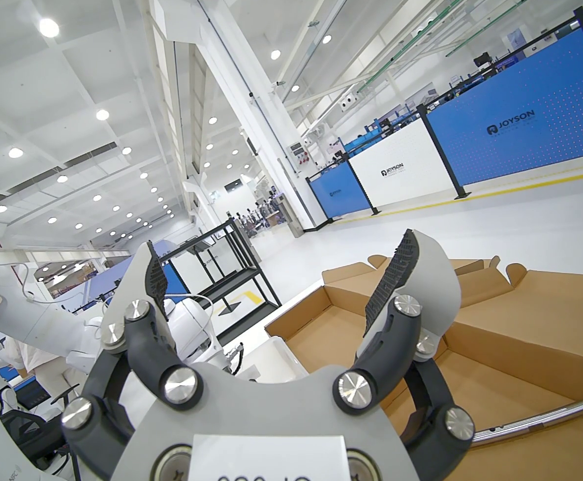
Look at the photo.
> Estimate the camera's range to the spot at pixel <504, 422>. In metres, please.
It's roughly 0.27 metres from the lens.
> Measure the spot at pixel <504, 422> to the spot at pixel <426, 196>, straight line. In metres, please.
Close to 3.12 metres.
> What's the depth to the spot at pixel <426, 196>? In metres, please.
I'd say 2.95 metres.
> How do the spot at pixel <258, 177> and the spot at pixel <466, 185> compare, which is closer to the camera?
The spot at pixel <466, 185> is closer.
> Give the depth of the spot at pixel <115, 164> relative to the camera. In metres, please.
Approximately 4.47 metres.
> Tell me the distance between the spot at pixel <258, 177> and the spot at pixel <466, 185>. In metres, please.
Around 3.90 metres, point to point.
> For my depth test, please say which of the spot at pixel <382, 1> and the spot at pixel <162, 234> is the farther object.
The spot at pixel <162, 234>, I'd say.
